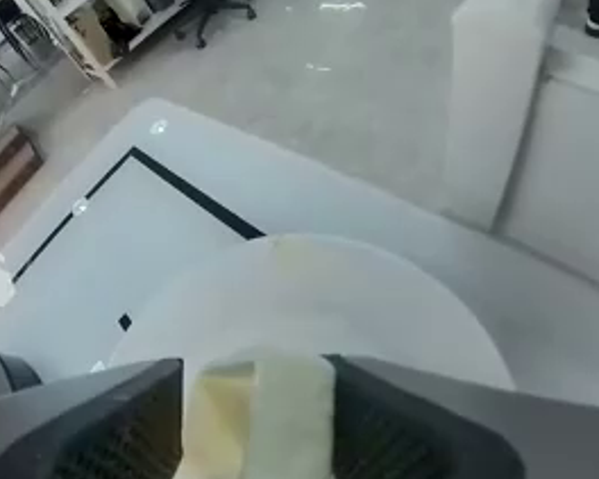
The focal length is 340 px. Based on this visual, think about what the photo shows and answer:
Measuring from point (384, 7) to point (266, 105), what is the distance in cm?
91.6

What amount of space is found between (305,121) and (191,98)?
761 millimetres

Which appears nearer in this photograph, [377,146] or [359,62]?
[377,146]

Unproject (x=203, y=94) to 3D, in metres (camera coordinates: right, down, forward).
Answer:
(-0.527, -0.809, 1.744)

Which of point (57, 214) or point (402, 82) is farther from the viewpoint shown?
point (402, 82)

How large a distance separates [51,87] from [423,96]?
3.36m

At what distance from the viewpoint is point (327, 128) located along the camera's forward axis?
1.37 metres

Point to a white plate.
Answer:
(432, 296)

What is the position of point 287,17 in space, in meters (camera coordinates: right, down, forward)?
(-0.046, -1.384, 1.877)

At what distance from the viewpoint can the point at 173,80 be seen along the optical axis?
6.286 ft

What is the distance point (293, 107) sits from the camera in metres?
1.49

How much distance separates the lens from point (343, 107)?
4.574ft

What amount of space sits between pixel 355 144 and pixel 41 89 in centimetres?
334.8

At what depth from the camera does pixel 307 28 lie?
1.76 metres

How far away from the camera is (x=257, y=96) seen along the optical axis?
1.59m

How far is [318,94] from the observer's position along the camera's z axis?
4.849ft

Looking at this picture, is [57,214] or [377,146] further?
[377,146]

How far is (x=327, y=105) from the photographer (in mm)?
1428
